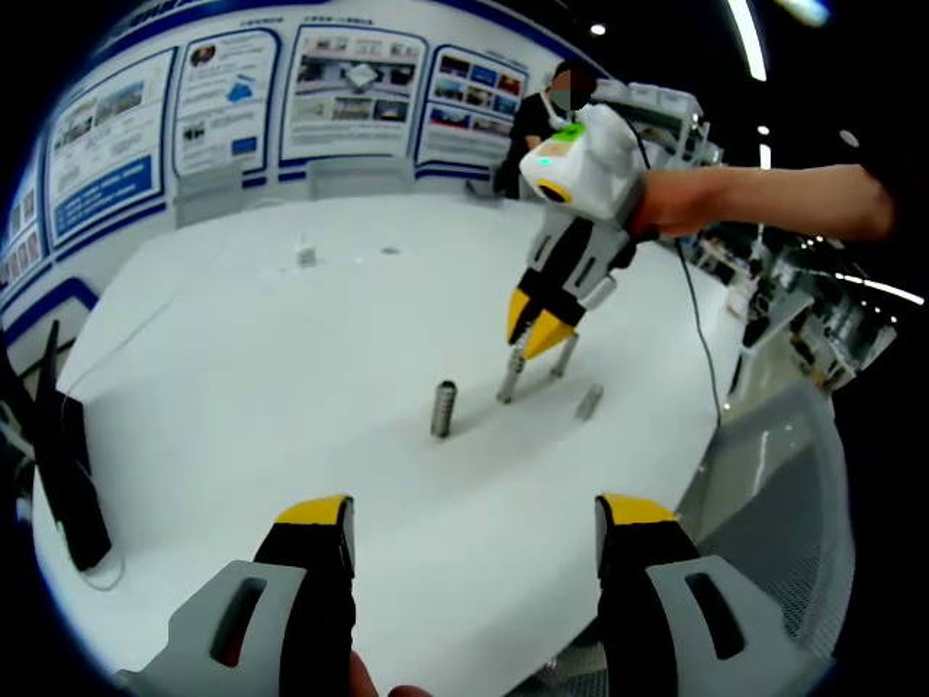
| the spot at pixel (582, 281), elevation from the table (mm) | 141 |
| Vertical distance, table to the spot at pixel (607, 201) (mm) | 205 |
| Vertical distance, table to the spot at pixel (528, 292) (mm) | 109 |
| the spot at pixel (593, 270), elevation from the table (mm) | 152 |
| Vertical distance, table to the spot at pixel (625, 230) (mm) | 188 |
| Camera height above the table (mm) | 215 |
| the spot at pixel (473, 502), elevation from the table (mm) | 0 |
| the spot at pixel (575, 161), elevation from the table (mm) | 223 |
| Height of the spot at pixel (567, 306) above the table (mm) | 119 |
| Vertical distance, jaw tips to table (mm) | 100 |
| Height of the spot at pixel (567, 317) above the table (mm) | 112 |
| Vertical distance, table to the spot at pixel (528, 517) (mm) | 0 |
